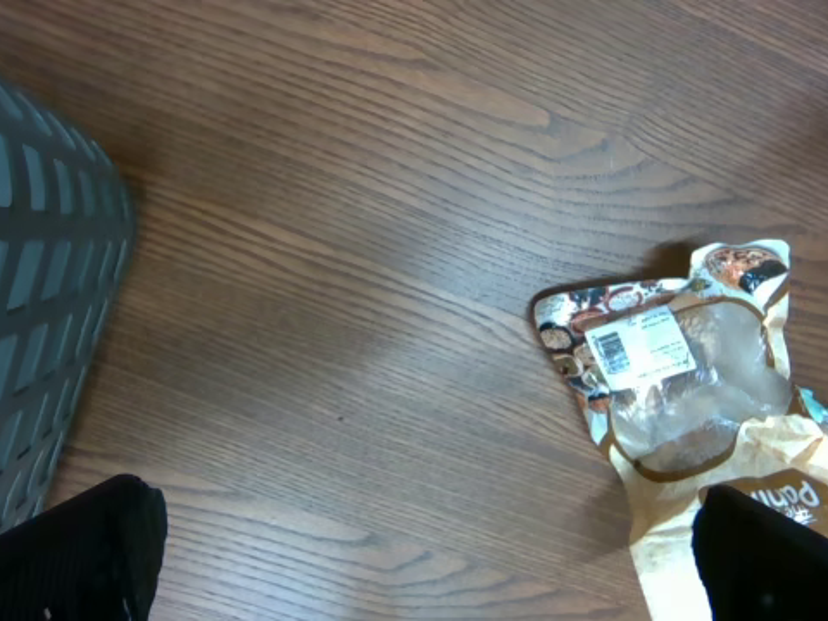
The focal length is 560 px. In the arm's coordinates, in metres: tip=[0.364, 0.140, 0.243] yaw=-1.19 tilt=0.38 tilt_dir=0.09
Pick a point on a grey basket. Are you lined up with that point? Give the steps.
Grey basket: pixel (2, 221)
Going straight down, the gripper lands at: (378, 328)
Gap right in the picture ≈ -0.115 m
Gap up in the picture ≈ 0.052 m
Picture right, in the arm's axes = (cos(yaw), sin(yaw)) = (cos(-1.19), sin(-1.19)) = (0.372, -0.928)
Picture up, in the arm's axes = (-sin(yaw), cos(yaw)) = (0.928, 0.372)
Move = gap right × picture right + gap up × picture up = -0.115 × (0.372, -0.928) + 0.052 × (0.928, 0.372) = (0.005, 0.126) m
New position = tip + move = (0.364, 0.140) + (0.005, 0.126) = (0.369, 0.266) m
Distance to move = √(0.005² + 0.126²) = 0.126 m
Lined up (within 0.02 m)? 0.126 ≥ 0.02, so no
